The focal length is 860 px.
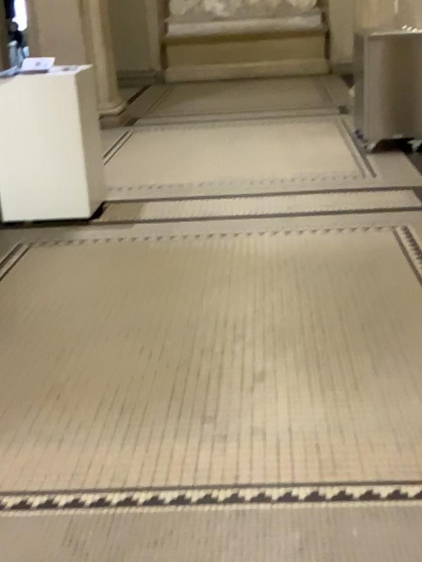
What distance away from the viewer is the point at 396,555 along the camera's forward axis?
229cm

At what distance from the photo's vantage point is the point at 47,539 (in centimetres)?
246

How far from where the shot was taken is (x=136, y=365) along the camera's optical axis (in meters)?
3.54

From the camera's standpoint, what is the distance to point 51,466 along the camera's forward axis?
2.83m

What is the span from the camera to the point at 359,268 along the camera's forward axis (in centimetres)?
448

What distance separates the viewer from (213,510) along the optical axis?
8.31ft

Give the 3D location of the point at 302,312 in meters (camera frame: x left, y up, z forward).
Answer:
(-0.42, -0.15, 3.97)

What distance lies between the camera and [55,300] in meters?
4.32

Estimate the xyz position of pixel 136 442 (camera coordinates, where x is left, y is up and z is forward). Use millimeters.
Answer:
(251, -544, 2948)

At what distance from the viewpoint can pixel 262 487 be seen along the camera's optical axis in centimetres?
263

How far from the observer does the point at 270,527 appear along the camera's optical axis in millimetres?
2440
